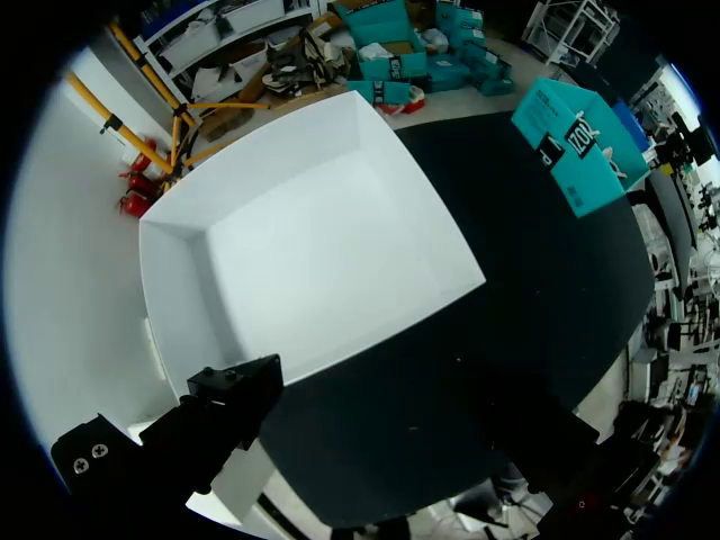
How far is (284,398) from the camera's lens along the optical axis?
1.063 feet

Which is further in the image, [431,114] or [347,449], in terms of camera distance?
[431,114]

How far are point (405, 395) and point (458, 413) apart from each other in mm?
98

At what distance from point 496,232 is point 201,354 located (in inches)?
20.48

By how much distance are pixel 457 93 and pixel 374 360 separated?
1832 mm

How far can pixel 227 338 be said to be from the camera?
33.9 cm

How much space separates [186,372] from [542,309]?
1.899 ft

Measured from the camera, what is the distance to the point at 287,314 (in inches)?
13.55

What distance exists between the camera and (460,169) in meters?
0.380

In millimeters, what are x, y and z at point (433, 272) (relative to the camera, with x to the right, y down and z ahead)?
(101, -5, 346)

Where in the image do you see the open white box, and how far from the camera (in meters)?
(304,246), 0.358 meters

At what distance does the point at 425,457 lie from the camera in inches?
12.00

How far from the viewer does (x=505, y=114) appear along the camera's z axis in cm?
40.8

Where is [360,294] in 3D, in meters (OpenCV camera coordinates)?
(-0.008, 0.026, 0.347)

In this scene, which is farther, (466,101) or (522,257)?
(466,101)

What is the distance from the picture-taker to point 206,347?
30.6 cm

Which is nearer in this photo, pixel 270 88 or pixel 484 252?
pixel 484 252

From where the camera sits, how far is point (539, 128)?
1.111ft
